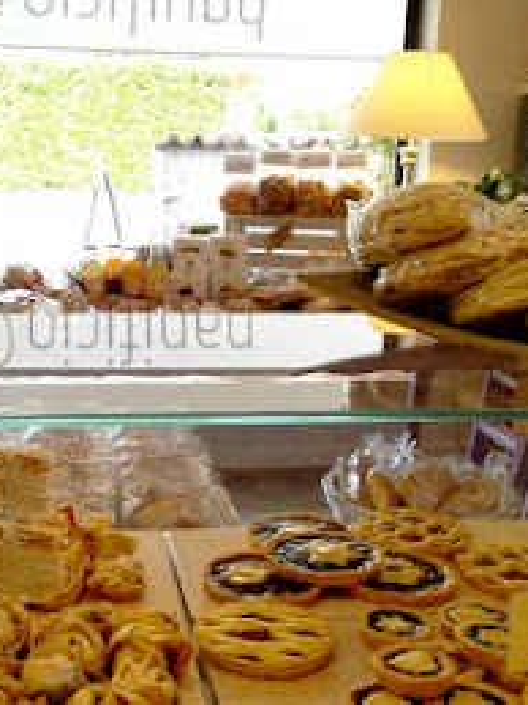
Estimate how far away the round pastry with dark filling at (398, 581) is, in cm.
137.2
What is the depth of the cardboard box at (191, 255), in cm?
384.2
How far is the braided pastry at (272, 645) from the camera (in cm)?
120.3
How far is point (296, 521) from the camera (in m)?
1.507
